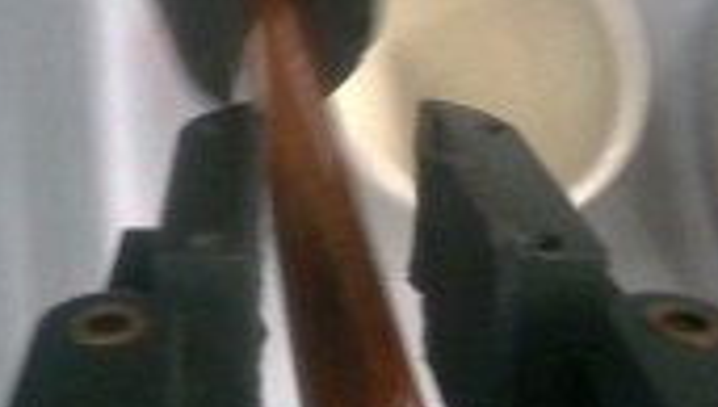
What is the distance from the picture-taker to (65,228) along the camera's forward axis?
7.68 inches

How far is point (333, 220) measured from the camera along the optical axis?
0.310 feet

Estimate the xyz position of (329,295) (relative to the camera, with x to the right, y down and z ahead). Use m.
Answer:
(-0.003, 0.009, 0.091)

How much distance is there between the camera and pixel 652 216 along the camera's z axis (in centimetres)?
24.4

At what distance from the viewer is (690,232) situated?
9.70 inches

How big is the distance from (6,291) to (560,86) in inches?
4.75

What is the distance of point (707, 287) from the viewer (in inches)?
9.58

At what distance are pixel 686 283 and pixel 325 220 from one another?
17.1cm

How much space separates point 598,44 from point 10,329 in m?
0.13

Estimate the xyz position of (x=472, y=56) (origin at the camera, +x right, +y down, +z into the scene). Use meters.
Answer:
(0.024, -0.033, 0.202)

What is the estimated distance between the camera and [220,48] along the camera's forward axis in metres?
0.12

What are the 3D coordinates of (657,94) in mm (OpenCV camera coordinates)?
(79, -30, 254)

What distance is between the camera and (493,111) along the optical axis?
20.3cm

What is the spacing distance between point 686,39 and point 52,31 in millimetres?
172

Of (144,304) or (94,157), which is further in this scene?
(94,157)

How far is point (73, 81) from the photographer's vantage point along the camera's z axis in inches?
7.99

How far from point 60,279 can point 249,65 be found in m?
0.09

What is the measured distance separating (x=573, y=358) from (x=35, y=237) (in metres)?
0.14

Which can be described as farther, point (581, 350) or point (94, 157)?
point (94, 157)

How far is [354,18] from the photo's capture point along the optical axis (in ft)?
0.40
